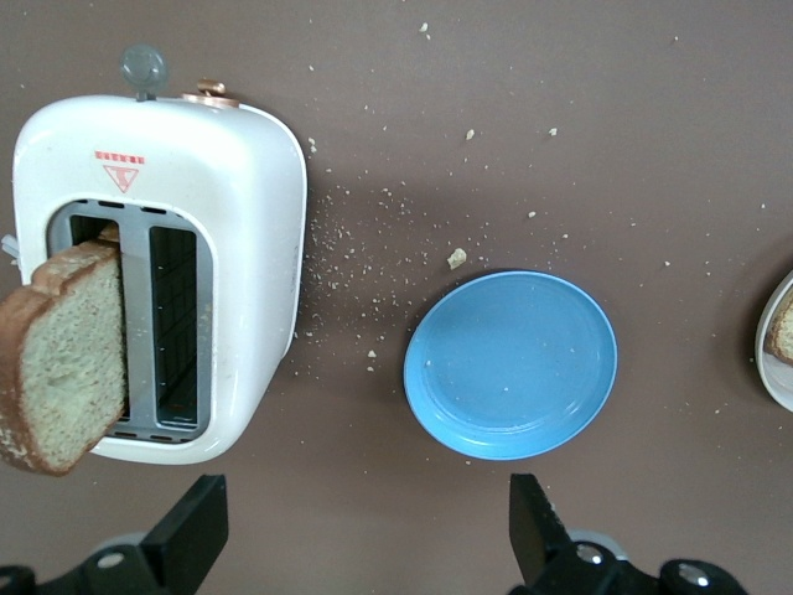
> Would a person carrying the plate at pixel (x=511, y=360) over to the bread slice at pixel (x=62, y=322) have to move it toward the right or the left side of the photo?
A: right B: left
B
> Holding the toaster in place, does the gripper have to shift left to align with it horizontally?
A: No B: Yes
B
> To drag the plate at pixel (x=511, y=360) across to the toaster, does it go up or down in the image?
A: up B: down
A
> Against the toaster, is the bread slice down or up in the picture?
A: up B: down
B
> When the plate at pixel (x=511, y=360) is moved over to the bread slice, does it end up farther from the camera or closer to it?
A: closer B: farther
A
> The toaster stays put; to reach it, must the plate at pixel (x=511, y=360) move farther from the camera or closer to it?
A: closer B: farther
A
